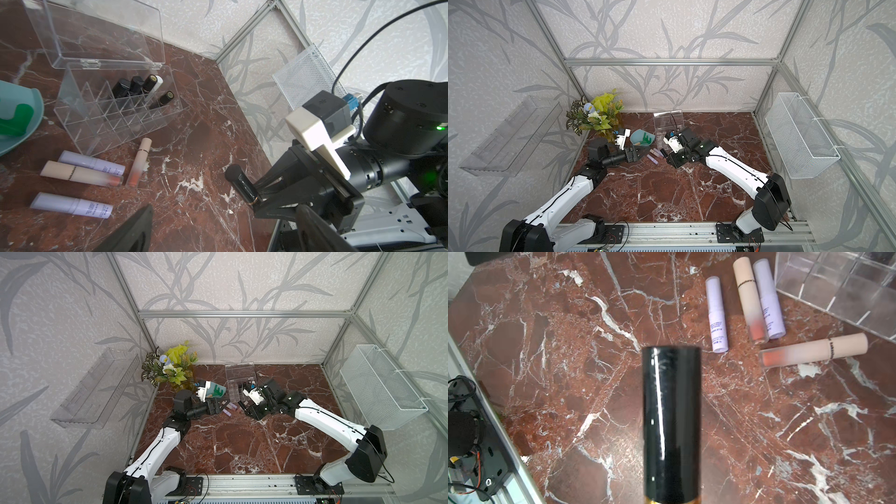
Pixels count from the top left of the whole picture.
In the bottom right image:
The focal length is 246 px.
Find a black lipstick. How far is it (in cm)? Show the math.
Pixel: (671, 427)
Endpoints: (643, 471), (700, 470)
Apparent size = √((700 - 643)² + (471 - 470)²) = 57 px
Real size ≈ 1.9 cm
Distance = focal length · real size / apparent size = 246 · 1.9 / 57 = 8.2 cm
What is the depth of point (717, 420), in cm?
27.2
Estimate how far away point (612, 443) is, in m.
0.313
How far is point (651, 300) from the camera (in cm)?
32.3
